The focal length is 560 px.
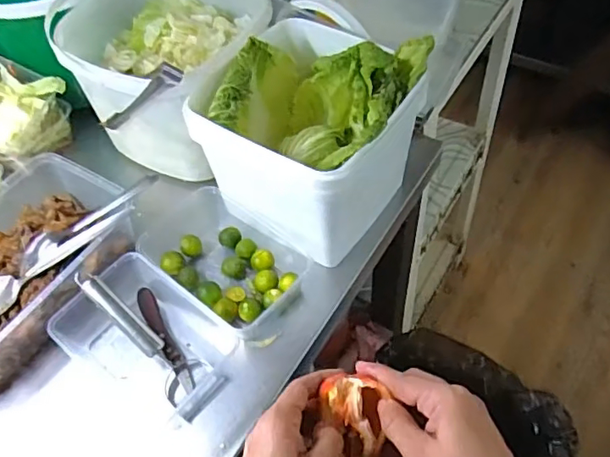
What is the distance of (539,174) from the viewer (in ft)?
5.540

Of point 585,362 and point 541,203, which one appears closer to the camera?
point 585,362

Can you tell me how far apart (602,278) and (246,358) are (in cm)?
125.2

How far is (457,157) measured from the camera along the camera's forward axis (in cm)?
117.0

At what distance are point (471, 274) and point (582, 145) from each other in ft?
1.934

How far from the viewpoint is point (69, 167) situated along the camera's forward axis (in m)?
0.641

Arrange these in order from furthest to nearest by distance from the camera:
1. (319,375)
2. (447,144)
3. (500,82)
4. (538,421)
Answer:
(447,144) > (500,82) > (538,421) > (319,375)

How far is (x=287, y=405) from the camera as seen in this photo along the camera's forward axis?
36.5 centimetres

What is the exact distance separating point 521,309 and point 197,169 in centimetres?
106.1

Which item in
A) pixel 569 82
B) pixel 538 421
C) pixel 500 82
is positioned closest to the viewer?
pixel 538 421

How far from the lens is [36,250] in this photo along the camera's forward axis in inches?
23.78

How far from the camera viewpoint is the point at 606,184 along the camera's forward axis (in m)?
1.681

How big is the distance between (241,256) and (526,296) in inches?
42.58

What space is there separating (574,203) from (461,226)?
1.598ft

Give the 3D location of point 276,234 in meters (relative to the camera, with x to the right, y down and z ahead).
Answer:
(-0.032, 0.007, 0.627)

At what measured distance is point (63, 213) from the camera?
2.126ft

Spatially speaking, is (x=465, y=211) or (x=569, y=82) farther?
(x=569, y=82)

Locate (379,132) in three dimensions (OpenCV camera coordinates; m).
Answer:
(0.066, -0.086, 0.496)

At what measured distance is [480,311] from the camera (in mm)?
1447

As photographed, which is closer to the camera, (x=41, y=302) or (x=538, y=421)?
(x=41, y=302)

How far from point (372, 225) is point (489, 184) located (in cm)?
113.5

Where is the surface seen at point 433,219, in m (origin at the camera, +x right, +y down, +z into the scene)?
(0.237, -0.016, 1.028)

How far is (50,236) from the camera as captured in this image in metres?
0.607
